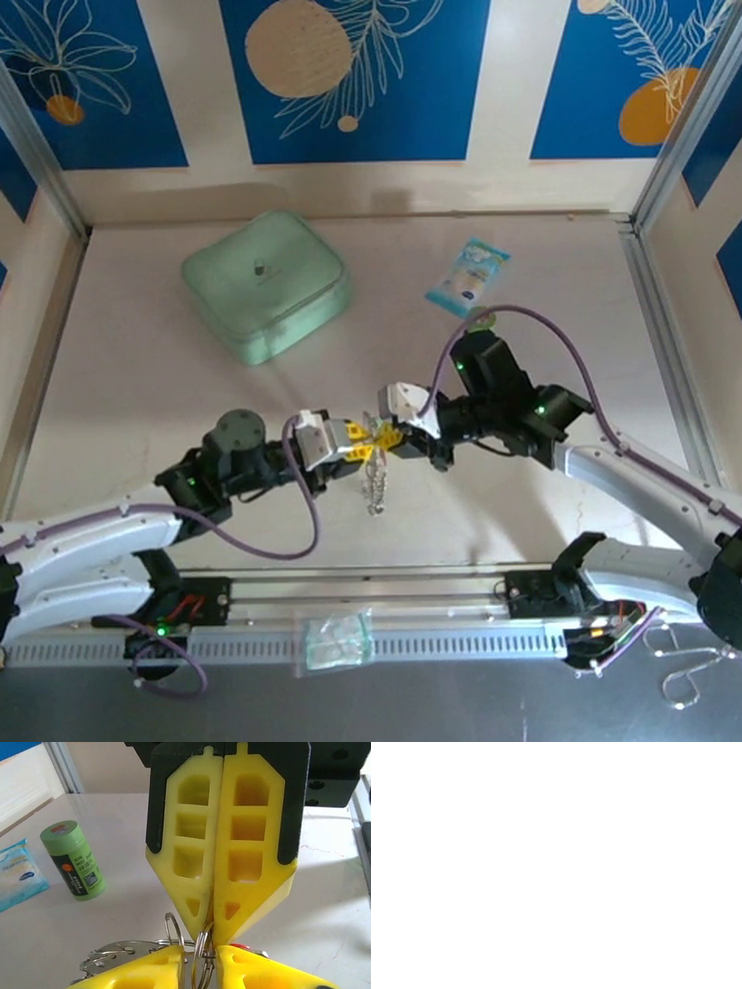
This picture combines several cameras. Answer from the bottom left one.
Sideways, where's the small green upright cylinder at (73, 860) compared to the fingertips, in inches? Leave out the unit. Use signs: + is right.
-6.4

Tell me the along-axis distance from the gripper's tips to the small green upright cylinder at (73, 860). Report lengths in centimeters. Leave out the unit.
25.3

